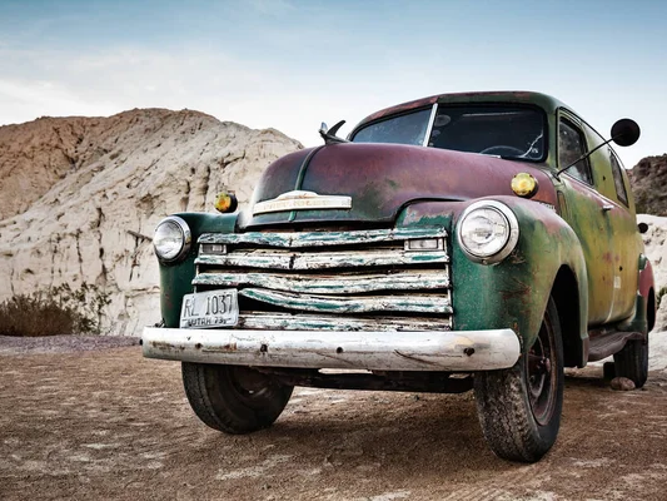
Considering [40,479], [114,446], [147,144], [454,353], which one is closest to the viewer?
[454,353]

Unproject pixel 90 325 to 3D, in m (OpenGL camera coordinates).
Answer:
(-5.97, -1.83, -16.63)

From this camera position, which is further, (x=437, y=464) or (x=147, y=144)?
(x=147, y=144)

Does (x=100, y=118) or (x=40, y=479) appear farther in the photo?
(x=100, y=118)

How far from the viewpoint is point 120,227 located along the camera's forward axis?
20663 millimetres

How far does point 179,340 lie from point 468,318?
131cm

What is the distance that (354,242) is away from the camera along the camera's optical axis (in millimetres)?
2957

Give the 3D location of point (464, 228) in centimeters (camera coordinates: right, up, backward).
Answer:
(54, 9, -277)

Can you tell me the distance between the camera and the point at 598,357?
13.0ft

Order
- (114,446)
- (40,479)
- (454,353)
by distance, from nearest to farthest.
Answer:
(454,353) < (40,479) < (114,446)

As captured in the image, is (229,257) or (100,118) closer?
(229,257)

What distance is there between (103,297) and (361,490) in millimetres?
17589

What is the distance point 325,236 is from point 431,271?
51cm

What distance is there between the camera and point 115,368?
7.22 meters

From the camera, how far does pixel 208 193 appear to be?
20488 mm

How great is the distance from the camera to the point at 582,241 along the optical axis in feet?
13.5

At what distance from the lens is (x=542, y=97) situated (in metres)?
4.37

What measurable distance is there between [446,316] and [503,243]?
376mm

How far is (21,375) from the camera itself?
21.6 feet

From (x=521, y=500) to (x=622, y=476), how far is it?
0.60 m

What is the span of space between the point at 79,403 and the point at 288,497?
113 inches

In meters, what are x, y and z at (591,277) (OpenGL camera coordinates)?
(1.58, -0.17, -4.15)

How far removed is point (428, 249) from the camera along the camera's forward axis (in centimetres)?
283
